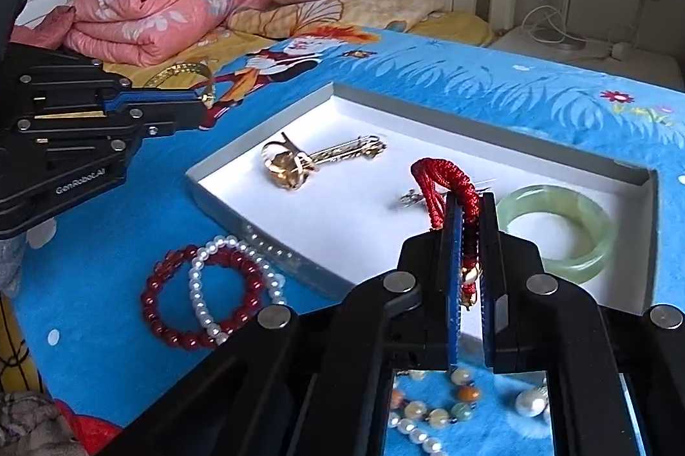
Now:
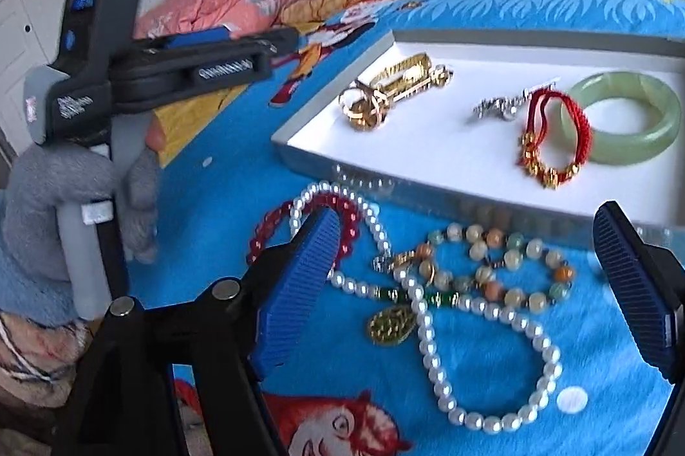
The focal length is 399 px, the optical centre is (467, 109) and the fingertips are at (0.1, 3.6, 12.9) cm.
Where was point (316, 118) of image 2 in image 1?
[235, 161]
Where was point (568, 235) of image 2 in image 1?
[477, 353]
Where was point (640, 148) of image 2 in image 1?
[566, 273]
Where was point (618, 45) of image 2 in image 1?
[561, 156]
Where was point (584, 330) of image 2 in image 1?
[483, 451]
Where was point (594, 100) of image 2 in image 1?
[527, 210]
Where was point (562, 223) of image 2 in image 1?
[473, 340]
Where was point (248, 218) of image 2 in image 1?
[149, 251]
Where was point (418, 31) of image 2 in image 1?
[359, 89]
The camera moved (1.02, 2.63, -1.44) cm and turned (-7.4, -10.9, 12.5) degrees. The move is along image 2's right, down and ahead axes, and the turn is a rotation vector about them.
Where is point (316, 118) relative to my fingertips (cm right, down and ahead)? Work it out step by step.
Same point in image 1: (235, 161)
Lens distortion: too large to triangulate
Depth ≈ 30.7 cm
Right of the camera ≈ -12.3 cm
Down from the camera ≈ 0.7 cm
Offset = (right, down, depth) − fingertips = (-12.3, 0.7, 30.7) − (0.1, 3.6, 12.9) = (-12.4, -2.9, 17.8) cm
Between the fingers? no
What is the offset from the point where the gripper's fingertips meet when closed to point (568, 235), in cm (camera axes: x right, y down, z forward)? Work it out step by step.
Same point in image 1: (477, 353)
Lens distortion: too large to triangulate
Depth ≈ 17.7 cm
Right of the camera ≈ 4.8 cm
Down from the camera ≈ 5.9 cm
Offset = (right, down, depth) − fingertips = (4.8, 5.9, 17.7) − (0.1, 3.6, 12.9) = (4.7, 2.3, 4.8) cm
Between the fingers? no
